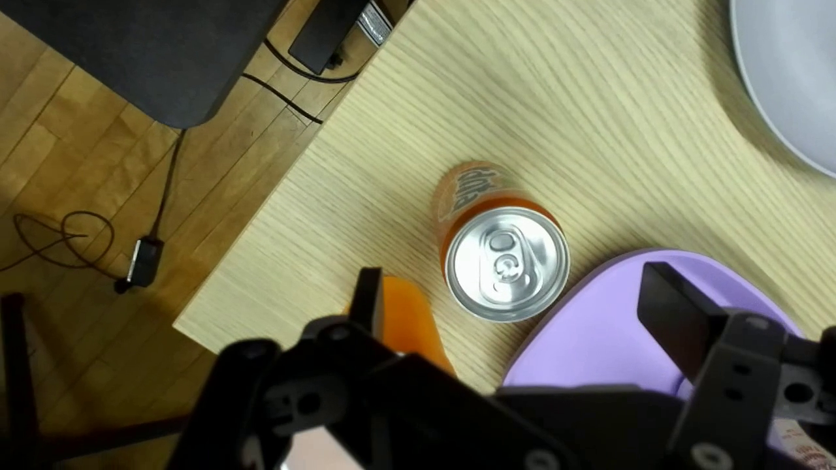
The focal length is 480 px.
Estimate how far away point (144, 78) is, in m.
0.260
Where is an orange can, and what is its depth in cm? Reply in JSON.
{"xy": [503, 249], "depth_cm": 20.7}
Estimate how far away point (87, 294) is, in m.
1.126
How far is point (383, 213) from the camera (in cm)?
31.0
